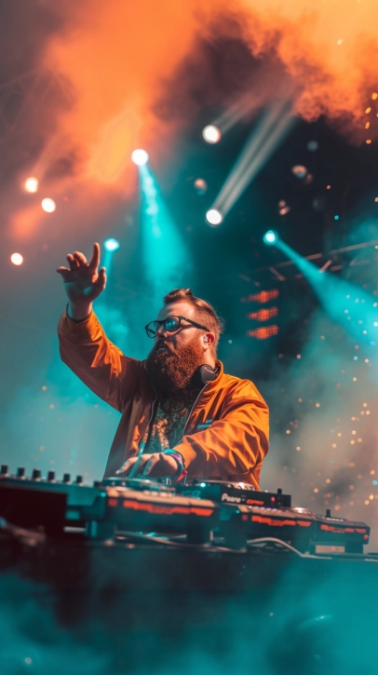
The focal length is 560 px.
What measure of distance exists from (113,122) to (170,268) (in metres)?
2.10

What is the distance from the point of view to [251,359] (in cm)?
792

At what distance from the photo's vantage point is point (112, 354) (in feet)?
8.53

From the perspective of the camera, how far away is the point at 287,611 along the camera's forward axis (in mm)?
1157

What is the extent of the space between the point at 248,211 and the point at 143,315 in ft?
7.45

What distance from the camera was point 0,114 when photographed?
5.62 meters

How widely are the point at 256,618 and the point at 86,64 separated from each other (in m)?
5.31

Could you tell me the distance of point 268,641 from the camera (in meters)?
1.10

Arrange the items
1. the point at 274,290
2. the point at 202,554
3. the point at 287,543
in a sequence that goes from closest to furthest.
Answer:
the point at 202,554, the point at 287,543, the point at 274,290

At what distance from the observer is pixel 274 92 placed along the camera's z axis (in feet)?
16.9

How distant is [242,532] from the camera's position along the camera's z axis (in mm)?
1170

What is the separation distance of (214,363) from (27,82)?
13.4 feet

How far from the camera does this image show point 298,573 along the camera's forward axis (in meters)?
1.21

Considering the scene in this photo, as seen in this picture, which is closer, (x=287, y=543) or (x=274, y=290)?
(x=287, y=543)

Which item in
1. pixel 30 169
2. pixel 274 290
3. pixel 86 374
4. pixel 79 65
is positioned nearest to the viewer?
pixel 86 374

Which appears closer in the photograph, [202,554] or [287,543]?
[202,554]

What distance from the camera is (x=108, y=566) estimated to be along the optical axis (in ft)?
2.93

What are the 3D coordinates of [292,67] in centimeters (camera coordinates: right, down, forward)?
(81, -211, 450)

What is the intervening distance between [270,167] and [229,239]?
1.32 m

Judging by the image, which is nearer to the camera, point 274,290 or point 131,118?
point 131,118

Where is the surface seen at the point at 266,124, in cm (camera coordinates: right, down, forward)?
(76, -210, 563)

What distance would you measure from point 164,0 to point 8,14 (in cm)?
123

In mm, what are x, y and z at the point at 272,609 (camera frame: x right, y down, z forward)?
(170, 554, 1137)
